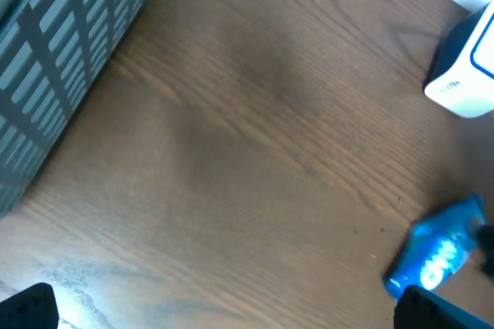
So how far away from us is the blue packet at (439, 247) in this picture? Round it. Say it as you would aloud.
forty-three centimetres
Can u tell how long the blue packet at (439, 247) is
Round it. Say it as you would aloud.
fifteen centimetres
